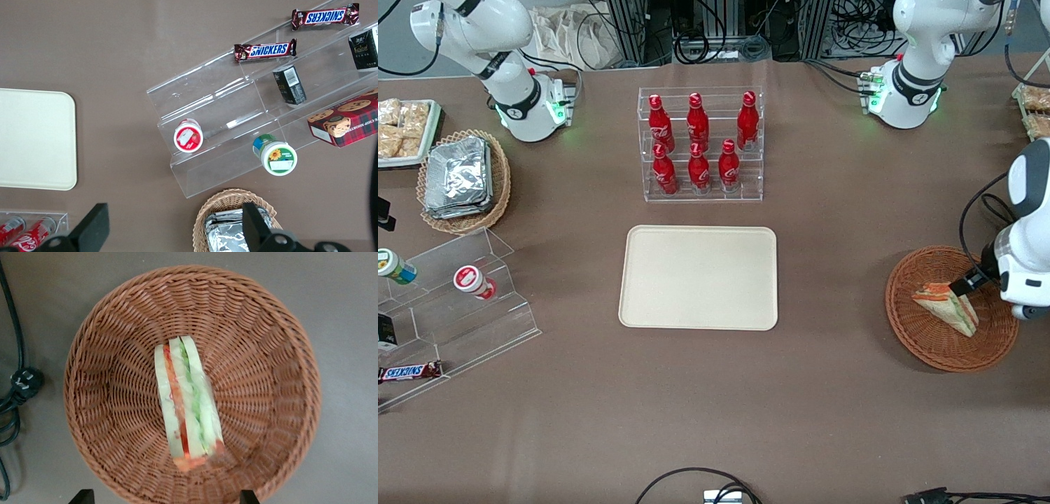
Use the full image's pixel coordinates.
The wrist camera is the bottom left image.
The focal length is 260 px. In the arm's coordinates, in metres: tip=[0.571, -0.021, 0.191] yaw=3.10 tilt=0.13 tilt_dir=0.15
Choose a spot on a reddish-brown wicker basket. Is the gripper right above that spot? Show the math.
Reddish-brown wicker basket: at (252, 390)
Where the gripper would land: (186, 449)
Offset right in the picture ~ 0.073 m
Offset up in the picture ~ 0.049 m
Picture right, in the arm's axes = (cos(yaw), sin(yaw)) = (cos(3.10), sin(3.10)) = (-0.999, 0.042)
Picture up, in the arm's axes = (-sin(yaw), cos(yaw)) = (-0.042, -0.999)
Move = offset right * picture right + offset up * picture up = 0.073 * (-0.999, 0.042) + 0.049 * (-0.042, -0.999) = (-0.075, -0.046) m
Goal = tip + move = (0.571, -0.021) + (-0.075, -0.046) = (0.496, -0.067) m
Distance to move = sqrt((-0.075)**2 + (-0.046)**2) = 0.088 m
Lined up (within 0.02 m)? 0.088 >= 0.02, so no
